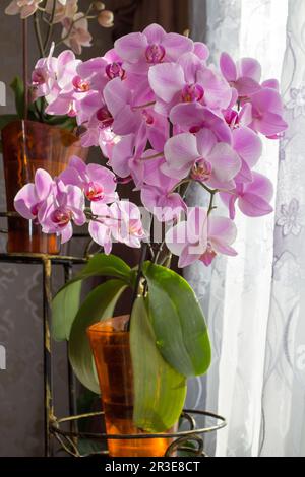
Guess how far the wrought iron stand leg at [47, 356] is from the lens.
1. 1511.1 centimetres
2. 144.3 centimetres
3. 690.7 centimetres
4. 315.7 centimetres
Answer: 2
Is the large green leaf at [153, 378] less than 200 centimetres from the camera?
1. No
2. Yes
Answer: 2
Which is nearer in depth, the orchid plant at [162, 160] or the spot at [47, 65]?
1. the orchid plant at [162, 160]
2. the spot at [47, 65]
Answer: 1
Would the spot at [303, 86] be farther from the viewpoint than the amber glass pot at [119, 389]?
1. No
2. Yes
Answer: 2
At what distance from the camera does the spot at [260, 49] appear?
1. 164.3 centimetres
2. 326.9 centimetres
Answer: 1
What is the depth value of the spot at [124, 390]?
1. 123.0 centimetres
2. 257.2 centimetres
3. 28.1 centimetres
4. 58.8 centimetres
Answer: 1
